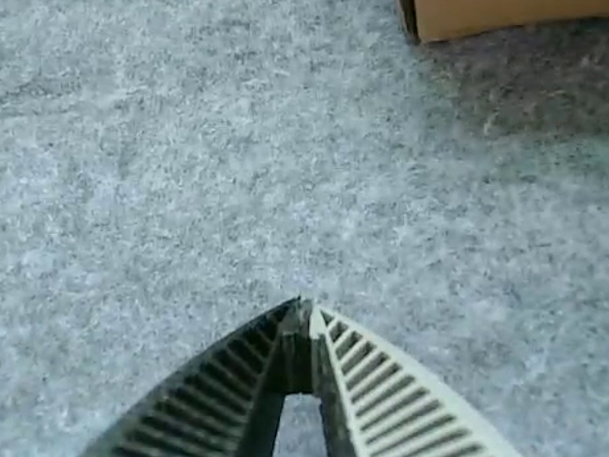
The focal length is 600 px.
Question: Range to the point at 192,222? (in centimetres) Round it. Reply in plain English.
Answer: The z-distance from the camera to the point at 192,222 is 15 centimetres.

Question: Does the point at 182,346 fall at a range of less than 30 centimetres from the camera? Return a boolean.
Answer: True

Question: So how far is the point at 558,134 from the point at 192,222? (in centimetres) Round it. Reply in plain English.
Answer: The real-world distance between the point at 558,134 and the point at 192,222 is approximately 9 centimetres.

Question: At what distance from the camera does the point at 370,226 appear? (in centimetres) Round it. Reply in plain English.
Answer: In this image, the depth of the point at 370,226 is roughly 14 centimetres.

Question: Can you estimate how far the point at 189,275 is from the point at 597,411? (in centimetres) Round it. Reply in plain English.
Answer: Straight-line distance, the point at 597,411 to the point at 189,275: 10 centimetres.

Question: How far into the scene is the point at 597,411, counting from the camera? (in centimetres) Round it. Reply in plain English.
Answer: From the viewpoint of this photo, the point at 597,411 is 12 centimetres away.

